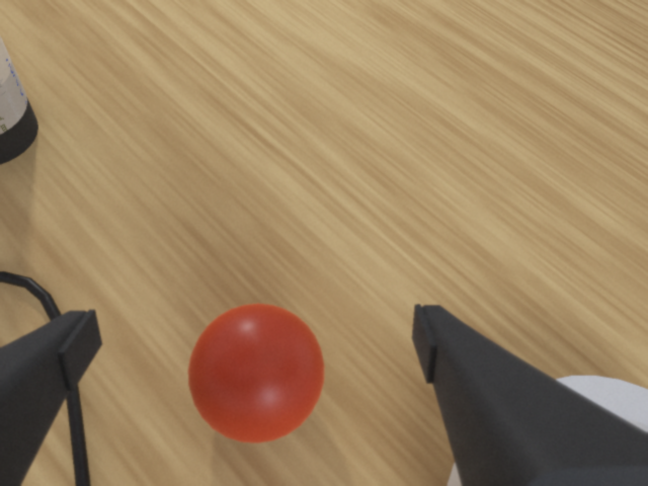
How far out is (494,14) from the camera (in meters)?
0.334

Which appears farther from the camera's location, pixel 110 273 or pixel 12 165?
pixel 12 165

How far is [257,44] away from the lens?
0.283 metres

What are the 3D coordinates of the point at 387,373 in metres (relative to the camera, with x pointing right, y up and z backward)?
(0.024, -0.049, -0.190)

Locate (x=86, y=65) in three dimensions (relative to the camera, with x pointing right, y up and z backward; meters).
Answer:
(-0.119, 0.089, -0.255)

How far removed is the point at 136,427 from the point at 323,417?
0.063m

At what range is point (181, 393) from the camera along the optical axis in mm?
176

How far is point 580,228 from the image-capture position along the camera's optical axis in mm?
243

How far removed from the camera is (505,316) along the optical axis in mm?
211

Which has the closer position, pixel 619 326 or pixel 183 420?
pixel 183 420

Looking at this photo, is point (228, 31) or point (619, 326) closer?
point (619, 326)

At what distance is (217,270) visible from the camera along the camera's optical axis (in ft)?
0.667

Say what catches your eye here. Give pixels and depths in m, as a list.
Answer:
- ball (256, 373): 0.141 m

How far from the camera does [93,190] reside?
0.215m

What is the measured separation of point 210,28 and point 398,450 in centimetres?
23.8

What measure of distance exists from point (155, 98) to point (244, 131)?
47 millimetres

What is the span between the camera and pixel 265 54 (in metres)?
0.280

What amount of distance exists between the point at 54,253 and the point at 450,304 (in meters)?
0.159
